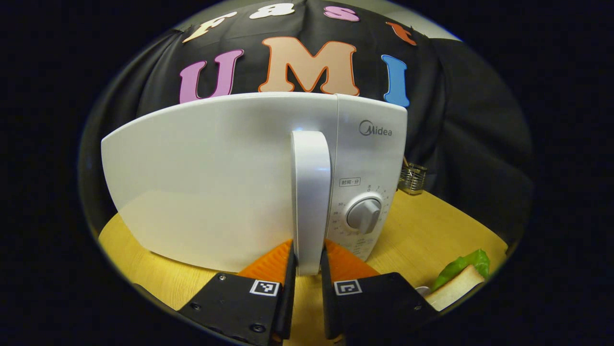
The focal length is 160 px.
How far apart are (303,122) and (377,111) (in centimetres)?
5.9

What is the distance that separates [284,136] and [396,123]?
0.09 meters

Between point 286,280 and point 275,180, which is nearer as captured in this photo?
point 286,280

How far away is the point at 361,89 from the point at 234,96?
51.0 cm

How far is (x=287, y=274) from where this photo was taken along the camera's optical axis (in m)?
0.08

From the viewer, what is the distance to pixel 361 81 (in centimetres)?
42.1

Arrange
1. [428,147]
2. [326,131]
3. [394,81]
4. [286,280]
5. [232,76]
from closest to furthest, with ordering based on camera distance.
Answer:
[286,280]
[326,131]
[232,76]
[394,81]
[428,147]

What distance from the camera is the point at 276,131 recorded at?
3.86 inches

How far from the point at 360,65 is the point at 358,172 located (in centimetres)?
54.9

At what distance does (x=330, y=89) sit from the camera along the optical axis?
422 millimetres

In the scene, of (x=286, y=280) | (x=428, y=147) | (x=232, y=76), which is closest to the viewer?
(x=286, y=280)

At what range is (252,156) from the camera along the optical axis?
102 mm

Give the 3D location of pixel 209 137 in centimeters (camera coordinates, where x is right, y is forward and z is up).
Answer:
(-7.0, 9.2, 3.1)

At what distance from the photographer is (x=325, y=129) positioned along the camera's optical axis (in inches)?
3.98

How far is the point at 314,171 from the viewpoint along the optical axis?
8.1 cm

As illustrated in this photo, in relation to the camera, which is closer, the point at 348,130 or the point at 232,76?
the point at 348,130

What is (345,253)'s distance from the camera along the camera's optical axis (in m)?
0.11

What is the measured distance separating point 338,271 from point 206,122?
15.1cm

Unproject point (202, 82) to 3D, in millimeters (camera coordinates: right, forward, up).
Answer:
(-395, 370, 399)

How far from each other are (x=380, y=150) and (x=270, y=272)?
0.13m

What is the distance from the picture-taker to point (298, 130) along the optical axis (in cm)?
9.9

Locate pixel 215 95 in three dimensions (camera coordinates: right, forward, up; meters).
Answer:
(-0.322, 0.399, 0.320)

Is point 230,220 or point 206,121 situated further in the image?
point 230,220
